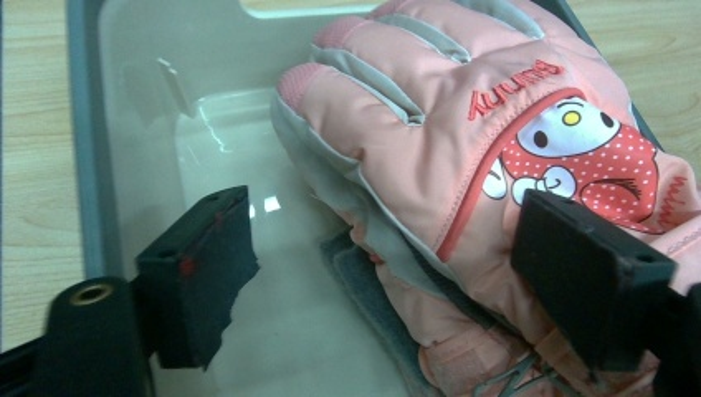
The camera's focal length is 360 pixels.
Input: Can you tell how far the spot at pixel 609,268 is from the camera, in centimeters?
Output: around 6.1 cm
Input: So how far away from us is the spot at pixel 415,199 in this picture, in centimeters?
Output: around 9.8 cm
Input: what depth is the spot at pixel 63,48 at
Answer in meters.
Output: around 0.204 m
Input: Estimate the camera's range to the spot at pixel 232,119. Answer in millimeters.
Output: around 201 mm
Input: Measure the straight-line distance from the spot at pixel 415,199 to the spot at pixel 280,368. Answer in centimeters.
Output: around 11.1 cm
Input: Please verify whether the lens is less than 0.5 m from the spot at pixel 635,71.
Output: yep
